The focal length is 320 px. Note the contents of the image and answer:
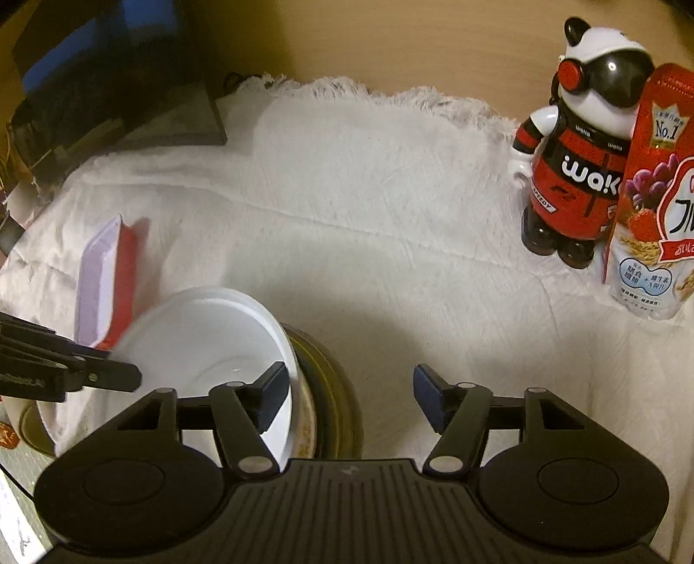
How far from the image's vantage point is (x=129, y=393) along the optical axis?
17.6cm

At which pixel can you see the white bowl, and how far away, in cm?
(208, 334), 18.1 cm

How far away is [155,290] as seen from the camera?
349 millimetres

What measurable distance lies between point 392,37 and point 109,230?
1.484ft

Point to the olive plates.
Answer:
(334, 390)

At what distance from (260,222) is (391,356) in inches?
8.69

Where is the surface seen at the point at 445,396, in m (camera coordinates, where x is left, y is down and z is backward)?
(-0.029, 0.032, -0.092)

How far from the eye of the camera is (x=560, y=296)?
0.27 meters

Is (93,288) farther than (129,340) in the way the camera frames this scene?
Yes

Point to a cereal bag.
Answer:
[654, 195]

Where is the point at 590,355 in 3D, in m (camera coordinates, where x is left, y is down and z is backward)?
(-0.225, 0.060, -0.236)

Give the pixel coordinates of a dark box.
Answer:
(108, 87)

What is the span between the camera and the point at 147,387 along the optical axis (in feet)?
0.60

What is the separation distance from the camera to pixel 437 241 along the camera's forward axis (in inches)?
12.81

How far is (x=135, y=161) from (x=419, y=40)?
47.5cm

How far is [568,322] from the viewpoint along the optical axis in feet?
0.84

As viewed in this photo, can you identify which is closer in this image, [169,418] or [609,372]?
[169,418]

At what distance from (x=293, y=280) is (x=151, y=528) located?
303mm

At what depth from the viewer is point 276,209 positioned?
0.38 metres

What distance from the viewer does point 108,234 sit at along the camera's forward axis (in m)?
0.37

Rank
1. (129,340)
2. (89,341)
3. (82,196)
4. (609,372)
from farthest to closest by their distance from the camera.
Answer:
(82,196)
(89,341)
(609,372)
(129,340)
